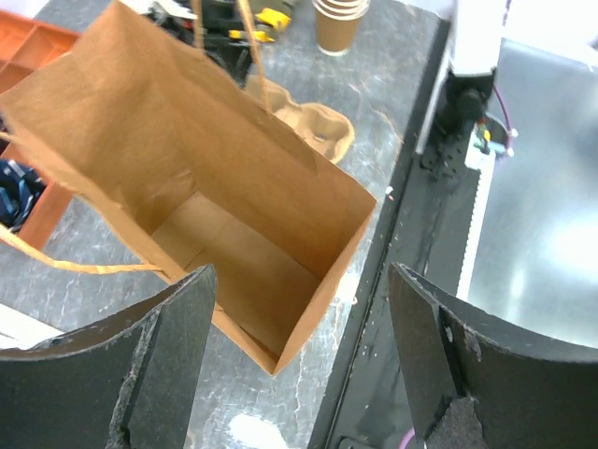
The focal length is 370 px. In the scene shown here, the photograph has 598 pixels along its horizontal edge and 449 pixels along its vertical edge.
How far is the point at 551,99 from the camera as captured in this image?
0.67 meters

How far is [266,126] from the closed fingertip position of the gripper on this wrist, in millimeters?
174

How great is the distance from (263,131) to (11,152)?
1.464ft

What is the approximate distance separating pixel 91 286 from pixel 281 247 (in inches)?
10.60

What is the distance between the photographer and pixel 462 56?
1.523 feet

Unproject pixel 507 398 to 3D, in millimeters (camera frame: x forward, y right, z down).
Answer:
(61, 34, 29)

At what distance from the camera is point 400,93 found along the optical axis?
652mm

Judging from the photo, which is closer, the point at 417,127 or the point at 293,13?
the point at 417,127

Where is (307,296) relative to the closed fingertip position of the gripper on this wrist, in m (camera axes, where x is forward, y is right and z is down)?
(0.363, 0.007, 0.081)

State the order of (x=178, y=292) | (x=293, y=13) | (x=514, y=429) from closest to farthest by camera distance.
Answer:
(x=514, y=429)
(x=178, y=292)
(x=293, y=13)

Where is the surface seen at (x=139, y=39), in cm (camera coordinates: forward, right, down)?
(29.3, -13.3, -15.0)

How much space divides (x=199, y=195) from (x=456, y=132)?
1.378 feet

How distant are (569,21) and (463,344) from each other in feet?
2.93

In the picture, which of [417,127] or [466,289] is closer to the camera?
[466,289]

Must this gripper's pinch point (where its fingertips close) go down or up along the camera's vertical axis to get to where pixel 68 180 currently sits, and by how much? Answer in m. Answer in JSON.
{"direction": "up", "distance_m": 0.051}

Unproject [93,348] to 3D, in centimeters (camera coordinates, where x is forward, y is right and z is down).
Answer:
(6.8, -4.0, 2.3)

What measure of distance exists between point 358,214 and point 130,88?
23.0 centimetres

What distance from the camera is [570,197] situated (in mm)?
599

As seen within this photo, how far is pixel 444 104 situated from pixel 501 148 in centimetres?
12.7

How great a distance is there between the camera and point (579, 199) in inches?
23.60

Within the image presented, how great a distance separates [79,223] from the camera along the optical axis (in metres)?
0.53

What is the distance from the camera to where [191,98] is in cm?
33.0

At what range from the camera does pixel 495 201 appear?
0.59 metres

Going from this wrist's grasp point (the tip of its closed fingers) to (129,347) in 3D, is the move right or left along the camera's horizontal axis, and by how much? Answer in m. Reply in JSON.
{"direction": "left", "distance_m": 0.035}

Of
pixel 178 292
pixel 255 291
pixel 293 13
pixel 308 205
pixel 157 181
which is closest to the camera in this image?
pixel 178 292

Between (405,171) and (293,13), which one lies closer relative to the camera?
(405,171)

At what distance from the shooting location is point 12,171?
484 millimetres
